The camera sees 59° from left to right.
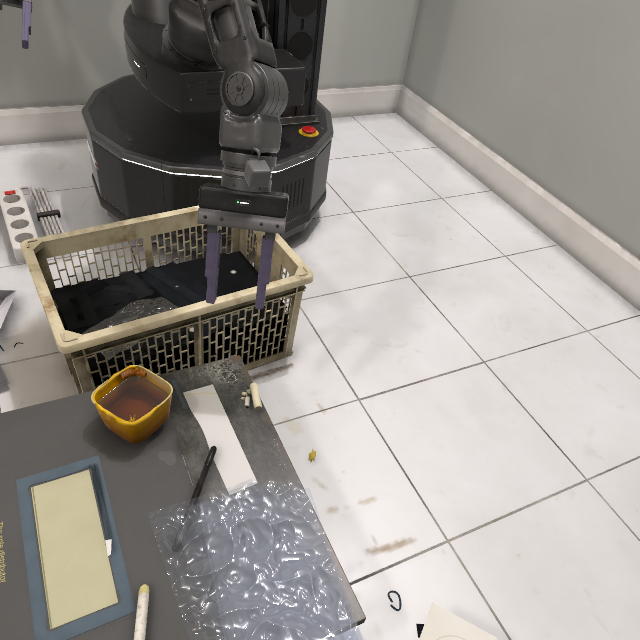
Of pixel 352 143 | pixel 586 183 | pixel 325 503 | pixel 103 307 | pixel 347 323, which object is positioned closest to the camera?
pixel 325 503

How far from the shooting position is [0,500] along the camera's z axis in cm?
70.6

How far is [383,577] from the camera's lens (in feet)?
2.729

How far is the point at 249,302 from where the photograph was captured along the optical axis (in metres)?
0.977

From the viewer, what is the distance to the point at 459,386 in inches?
44.54

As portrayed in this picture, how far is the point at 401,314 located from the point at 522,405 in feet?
1.059

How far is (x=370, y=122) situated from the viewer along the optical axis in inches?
80.34

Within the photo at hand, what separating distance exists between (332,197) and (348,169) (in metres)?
0.186

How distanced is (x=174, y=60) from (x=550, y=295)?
99.5 cm

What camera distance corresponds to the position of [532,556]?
882 millimetres

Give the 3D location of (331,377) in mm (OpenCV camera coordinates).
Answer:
(22, 112, 1111)

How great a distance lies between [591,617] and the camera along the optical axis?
0.822m

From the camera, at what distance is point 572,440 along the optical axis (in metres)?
1.061

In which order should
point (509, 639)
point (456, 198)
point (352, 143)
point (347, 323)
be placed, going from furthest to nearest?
point (352, 143), point (456, 198), point (347, 323), point (509, 639)

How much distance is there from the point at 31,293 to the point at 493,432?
3.194ft

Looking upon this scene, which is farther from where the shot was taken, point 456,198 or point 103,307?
point 456,198

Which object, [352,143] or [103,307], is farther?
[352,143]

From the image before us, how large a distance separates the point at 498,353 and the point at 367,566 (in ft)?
1.864

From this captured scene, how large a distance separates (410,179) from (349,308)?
668 millimetres

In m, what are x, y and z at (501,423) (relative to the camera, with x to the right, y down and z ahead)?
(0.343, 0.195, 1.073)

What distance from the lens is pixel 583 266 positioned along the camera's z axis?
4.926 feet

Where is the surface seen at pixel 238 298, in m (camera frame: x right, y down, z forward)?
(-0.134, -0.035, 0.936)

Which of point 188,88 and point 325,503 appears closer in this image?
point 325,503
